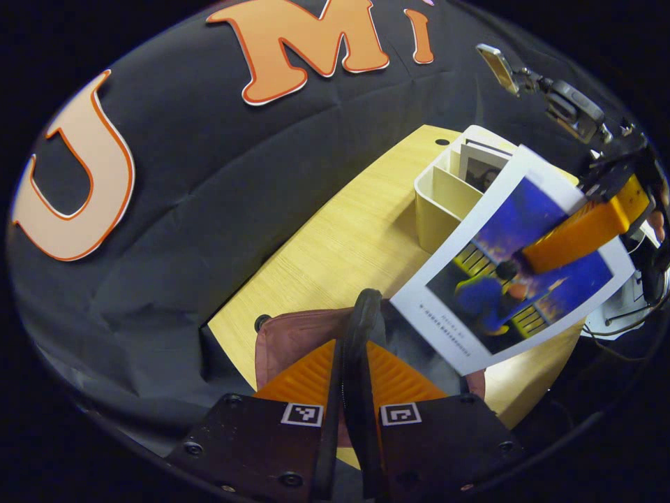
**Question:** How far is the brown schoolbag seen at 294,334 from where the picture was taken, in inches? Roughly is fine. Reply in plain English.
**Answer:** The range from the camera to the brown schoolbag seen at 294,334 is 16in.

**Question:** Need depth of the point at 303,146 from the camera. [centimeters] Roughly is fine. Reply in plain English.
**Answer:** Measured from the camera, the point at 303,146 is 44cm away.

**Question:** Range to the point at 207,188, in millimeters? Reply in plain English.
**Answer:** From the viewpoint of this photo, the point at 207,188 is 343mm away.

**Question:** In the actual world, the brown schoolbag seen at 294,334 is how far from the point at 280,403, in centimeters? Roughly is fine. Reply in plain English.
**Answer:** The straight-line distance between the brown schoolbag seen at 294,334 and the point at 280,403 is 35cm.

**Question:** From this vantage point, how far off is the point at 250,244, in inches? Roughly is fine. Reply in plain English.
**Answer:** The point at 250,244 sits 20in from the camera.

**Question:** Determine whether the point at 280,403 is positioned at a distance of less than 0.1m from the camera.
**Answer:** yes

